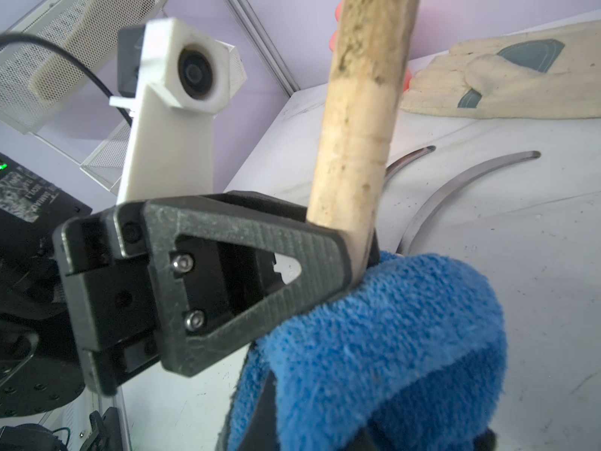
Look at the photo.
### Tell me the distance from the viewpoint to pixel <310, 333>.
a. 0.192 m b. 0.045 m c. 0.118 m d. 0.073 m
d. 0.073 m

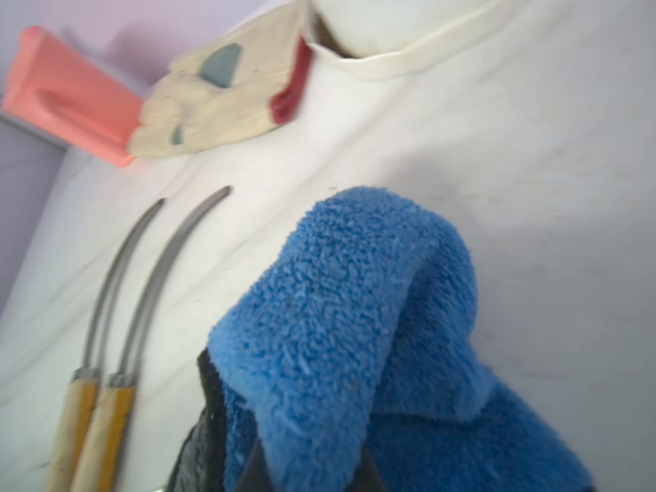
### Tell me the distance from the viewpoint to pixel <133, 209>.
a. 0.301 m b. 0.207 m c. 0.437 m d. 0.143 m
a. 0.301 m

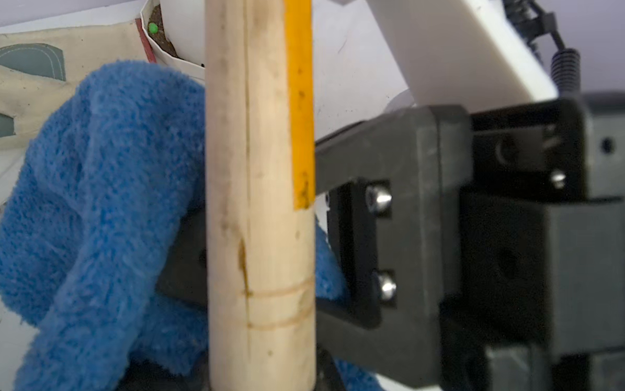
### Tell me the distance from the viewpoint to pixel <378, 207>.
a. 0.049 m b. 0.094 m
b. 0.094 m

